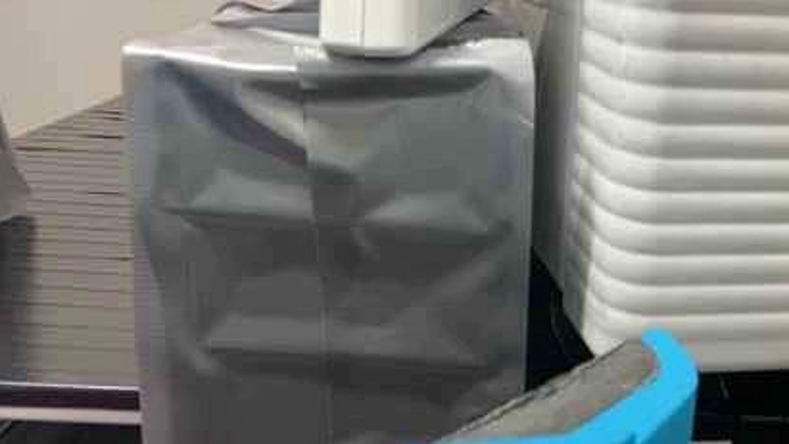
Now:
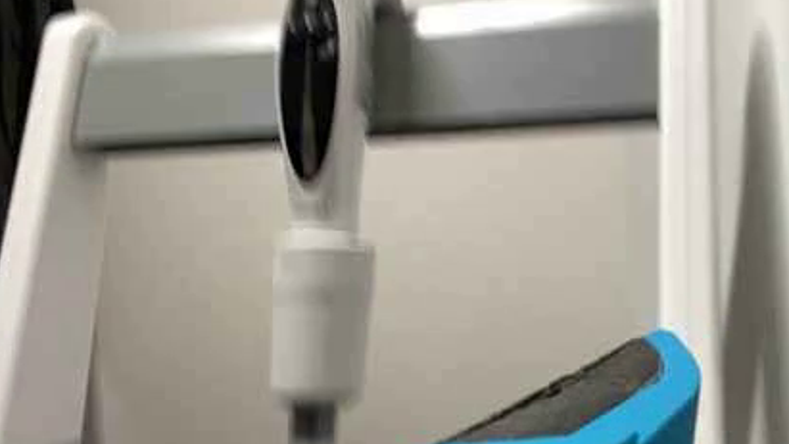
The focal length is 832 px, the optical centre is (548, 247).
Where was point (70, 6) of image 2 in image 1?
out of view
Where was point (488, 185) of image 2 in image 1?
out of view
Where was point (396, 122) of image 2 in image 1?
out of view
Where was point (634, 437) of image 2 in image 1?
on the gripper
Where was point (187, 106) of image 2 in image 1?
out of view
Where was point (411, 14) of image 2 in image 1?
out of view
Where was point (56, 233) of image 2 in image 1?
out of view
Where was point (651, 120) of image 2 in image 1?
out of view
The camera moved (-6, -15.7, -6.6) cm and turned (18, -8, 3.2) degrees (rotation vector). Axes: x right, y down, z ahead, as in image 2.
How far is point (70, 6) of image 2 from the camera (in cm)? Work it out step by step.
Same point in image 1: out of view, so can't triangulate
Depth ≈ 114.9 cm
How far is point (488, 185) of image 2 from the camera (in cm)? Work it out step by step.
Same point in image 1: out of view, so can't triangulate
Depth ≈ 101.4 cm
